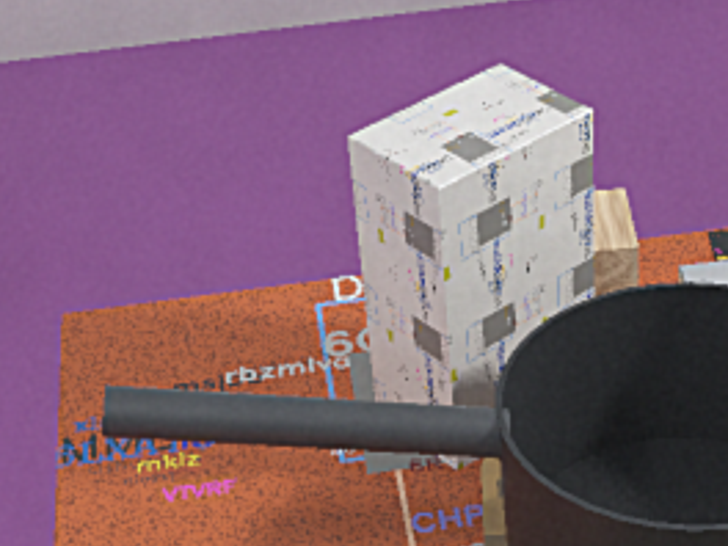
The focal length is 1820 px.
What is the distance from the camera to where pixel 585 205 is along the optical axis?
2.865 feet

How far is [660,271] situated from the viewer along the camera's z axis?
40.22 inches

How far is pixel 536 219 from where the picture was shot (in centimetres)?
85.4

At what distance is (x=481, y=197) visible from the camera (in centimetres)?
82.3

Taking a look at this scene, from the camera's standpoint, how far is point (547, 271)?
876 mm

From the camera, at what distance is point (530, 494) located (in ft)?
2.477
